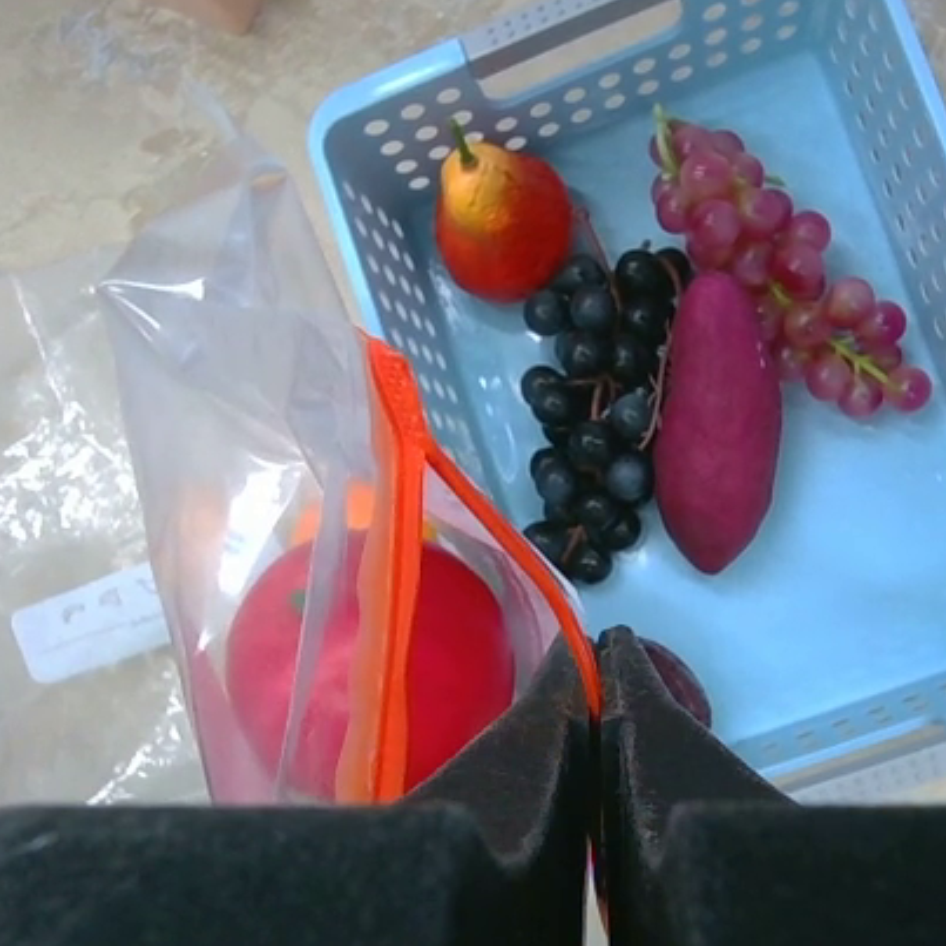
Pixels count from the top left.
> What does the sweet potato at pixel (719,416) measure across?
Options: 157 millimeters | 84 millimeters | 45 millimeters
45 millimeters
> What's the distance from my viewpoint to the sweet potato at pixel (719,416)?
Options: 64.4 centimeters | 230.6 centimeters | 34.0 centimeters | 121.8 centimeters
34.0 centimeters
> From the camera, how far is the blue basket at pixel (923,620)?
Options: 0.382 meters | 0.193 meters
0.382 meters
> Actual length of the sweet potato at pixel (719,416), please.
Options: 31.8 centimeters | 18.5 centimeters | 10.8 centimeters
10.8 centimeters
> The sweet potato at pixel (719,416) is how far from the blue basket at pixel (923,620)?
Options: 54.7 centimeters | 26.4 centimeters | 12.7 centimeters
12.7 centimeters
